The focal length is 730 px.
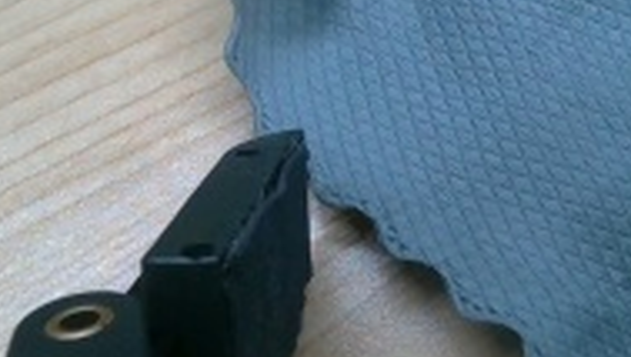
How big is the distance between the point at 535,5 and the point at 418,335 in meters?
0.06

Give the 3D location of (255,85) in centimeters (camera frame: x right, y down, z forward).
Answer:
(-0.9, -1.4, 11.1)

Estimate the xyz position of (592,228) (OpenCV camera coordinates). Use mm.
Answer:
(37, 7, 92)

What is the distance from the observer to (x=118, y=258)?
0.379 ft

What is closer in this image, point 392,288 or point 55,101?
point 392,288

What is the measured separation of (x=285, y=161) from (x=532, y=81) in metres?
0.04

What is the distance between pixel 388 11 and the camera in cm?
11.5

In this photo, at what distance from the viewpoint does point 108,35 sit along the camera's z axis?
13.7cm

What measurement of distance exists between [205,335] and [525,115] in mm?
55

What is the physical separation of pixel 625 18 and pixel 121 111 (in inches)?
3.37

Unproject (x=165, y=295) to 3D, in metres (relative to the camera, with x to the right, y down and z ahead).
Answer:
(-0.013, 0.010, 0.069)

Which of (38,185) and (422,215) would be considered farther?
(38,185)

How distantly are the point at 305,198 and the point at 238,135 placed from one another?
0.086ft

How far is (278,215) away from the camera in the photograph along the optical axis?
8.2 centimetres

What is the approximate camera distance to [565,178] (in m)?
0.10

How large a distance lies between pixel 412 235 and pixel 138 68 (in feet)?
0.21

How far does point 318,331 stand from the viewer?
0.347ft

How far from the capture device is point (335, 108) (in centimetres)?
10.5

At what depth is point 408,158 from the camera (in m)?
0.10

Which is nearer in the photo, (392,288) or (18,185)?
(392,288)

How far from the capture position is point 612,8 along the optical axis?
0.364 feet
